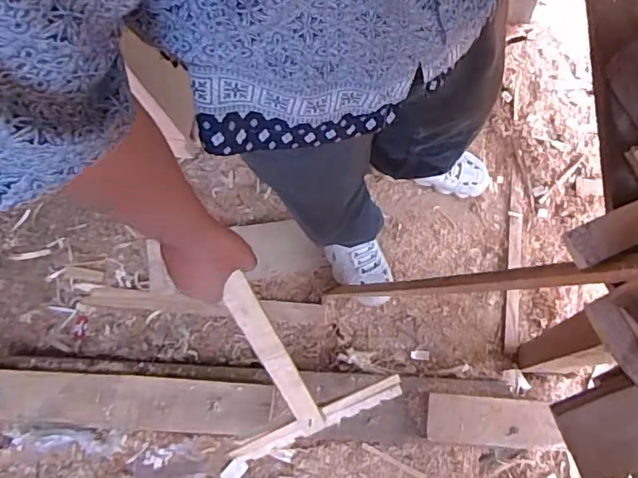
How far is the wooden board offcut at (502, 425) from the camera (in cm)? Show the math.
Opposite edges: (426, 420), (559, 430)
Physical span ≈ 25.6 cm
Span in pixels = √((559 - 426)² + (430 - 420)²) = 133 px
Focal length ≈ 540 px
Depth = focal length × physical span / span in pixels = 540 × 25.6 / 133 = 103.9 cm
